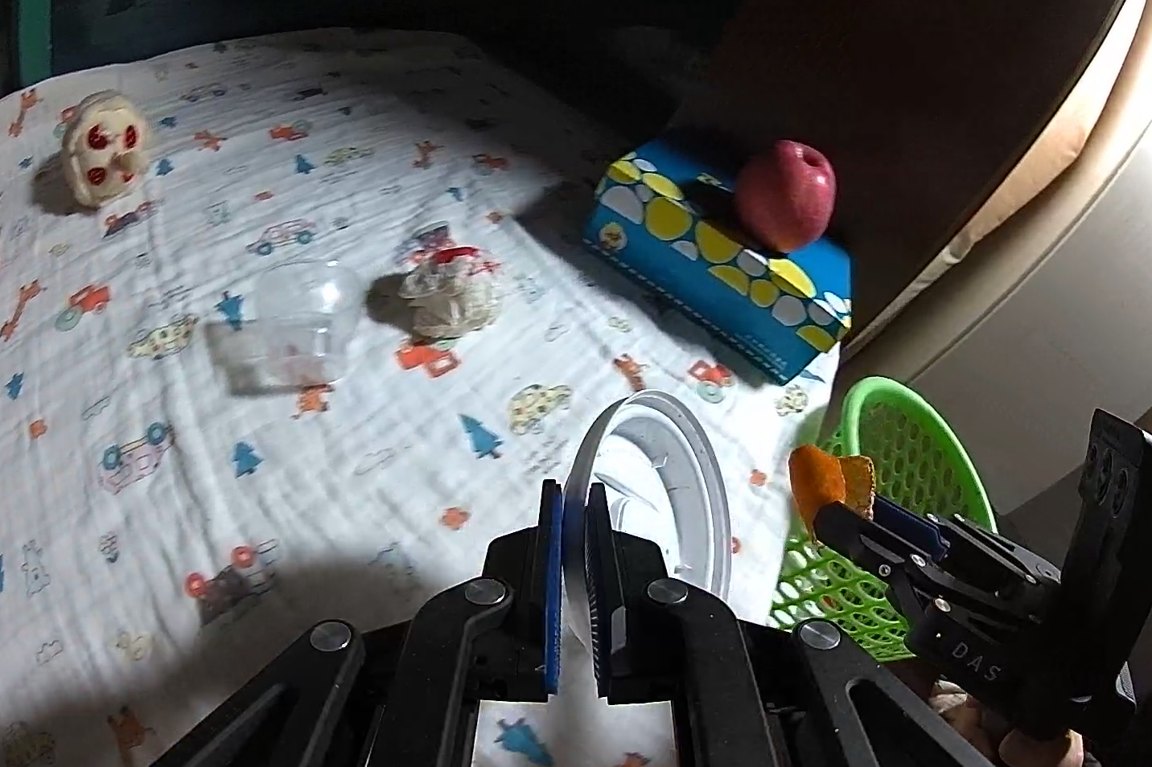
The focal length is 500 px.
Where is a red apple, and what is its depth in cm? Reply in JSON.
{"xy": [783, 197], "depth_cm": 31.5}
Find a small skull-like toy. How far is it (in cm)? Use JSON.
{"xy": [453, 288], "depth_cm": 27.6}
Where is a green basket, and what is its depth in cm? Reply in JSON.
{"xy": [886, 422], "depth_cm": 41.7}
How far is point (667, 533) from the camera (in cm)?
16.6
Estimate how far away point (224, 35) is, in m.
0.388
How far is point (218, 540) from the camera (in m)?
0.180
